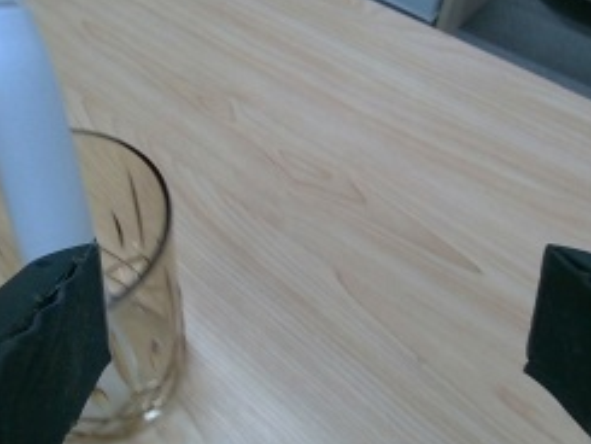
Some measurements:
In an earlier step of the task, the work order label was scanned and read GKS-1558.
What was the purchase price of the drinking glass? The photo cannot show that.
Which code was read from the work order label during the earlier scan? The code read from the work order label was GKS-1558.
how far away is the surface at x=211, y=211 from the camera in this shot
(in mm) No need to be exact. Roughly 280 mm.
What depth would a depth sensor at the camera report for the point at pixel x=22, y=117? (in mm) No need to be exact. I'd say 141 mm.
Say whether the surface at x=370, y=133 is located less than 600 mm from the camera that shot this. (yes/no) Yes
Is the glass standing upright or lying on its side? It is standing upright.
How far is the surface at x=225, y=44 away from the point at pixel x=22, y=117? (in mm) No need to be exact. About 252 mm.
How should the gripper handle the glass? It should grip the glass gently yet securely, as glass may crack or slip under excessive force.
